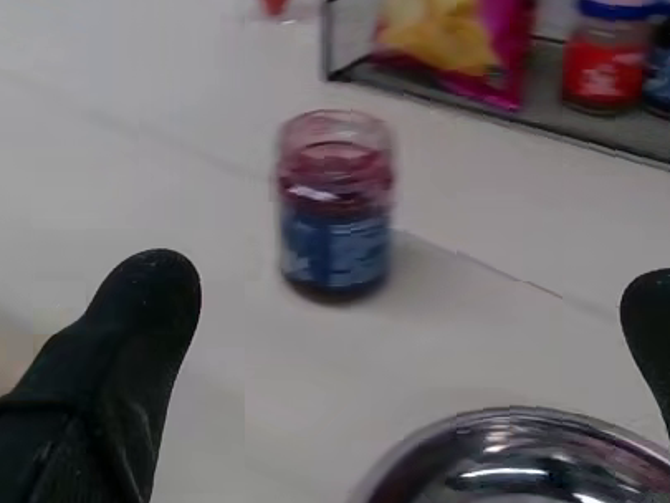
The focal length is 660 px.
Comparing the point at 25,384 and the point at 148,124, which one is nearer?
the point at 25,384

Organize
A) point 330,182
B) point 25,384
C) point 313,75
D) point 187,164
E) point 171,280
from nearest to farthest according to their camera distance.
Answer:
point 25,384
point 171,280
point 330,182
point 187,164
point 313,75

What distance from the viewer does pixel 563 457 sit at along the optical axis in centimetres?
23.3

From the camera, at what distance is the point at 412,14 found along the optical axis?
483mm

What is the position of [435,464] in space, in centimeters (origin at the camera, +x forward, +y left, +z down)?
(23.1, -3.6, 7.6)

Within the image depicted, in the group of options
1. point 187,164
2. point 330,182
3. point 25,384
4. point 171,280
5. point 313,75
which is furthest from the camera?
point 313,75

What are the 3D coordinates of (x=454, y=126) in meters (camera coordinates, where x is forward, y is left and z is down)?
(0.476, -0.087, -0.091)

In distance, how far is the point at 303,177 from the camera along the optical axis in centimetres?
28.6

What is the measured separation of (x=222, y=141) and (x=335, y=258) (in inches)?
7.52

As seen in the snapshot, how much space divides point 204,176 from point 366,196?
163 mm

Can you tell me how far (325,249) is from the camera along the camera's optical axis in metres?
0.299

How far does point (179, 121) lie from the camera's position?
479mm

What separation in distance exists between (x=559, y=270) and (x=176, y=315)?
0.948 ft

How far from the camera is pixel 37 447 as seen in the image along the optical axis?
60mm

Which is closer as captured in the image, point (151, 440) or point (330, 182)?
point (151, 440)

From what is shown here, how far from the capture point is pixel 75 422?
6.4 centimetres

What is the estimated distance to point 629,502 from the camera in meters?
0.222

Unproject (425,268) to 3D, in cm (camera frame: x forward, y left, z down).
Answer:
(34.4, -4.8, 0.9)

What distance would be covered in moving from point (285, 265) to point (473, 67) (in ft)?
0.834

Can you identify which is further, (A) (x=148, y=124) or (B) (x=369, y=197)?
(A) (x=148, y=124)

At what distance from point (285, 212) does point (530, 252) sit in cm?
14.3

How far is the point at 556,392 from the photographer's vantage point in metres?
0.275

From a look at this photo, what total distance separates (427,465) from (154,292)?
168 mm
